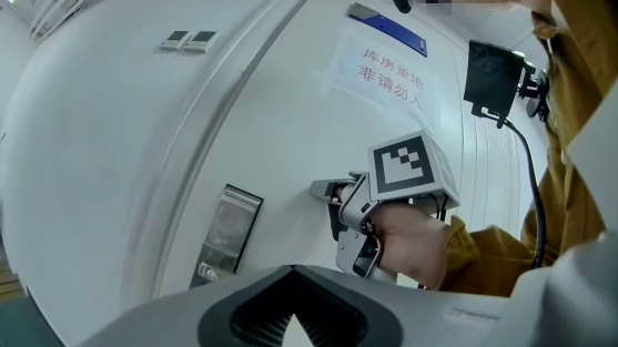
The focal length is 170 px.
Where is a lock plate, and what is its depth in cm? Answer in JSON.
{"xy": [226, 234], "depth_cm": 26.8}
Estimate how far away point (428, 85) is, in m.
0.348
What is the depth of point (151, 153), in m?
0.309
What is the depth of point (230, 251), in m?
0.265
